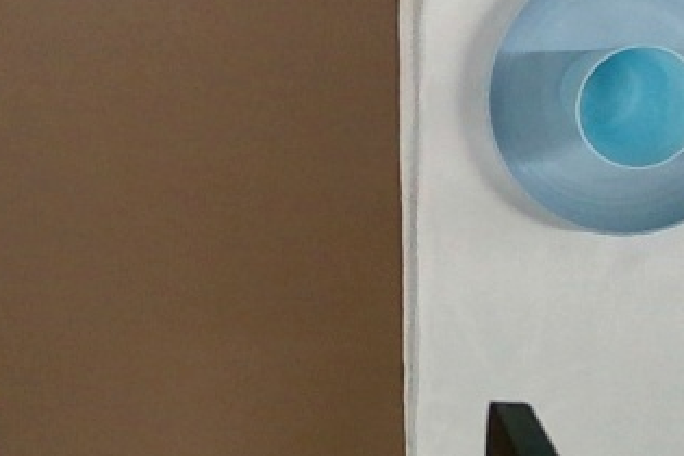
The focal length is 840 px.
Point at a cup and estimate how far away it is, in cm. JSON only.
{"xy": [643, 103], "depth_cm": 58.5}
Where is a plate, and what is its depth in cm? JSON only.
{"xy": [546, 148], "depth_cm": 59.4}
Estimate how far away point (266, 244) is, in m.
0.624
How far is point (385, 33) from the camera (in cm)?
59.4
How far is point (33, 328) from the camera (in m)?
0.641
